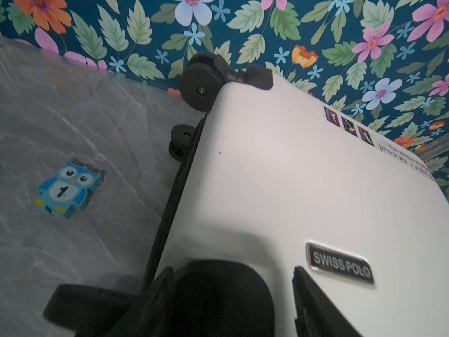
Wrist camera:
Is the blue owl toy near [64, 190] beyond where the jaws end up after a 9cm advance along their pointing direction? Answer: Yes.
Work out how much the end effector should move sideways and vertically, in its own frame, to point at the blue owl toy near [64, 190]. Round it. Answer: You'd move 23cm left and 5cm down.
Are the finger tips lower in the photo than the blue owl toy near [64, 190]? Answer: Yes.
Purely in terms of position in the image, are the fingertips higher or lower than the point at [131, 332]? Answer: The fingertips are higher in the image.
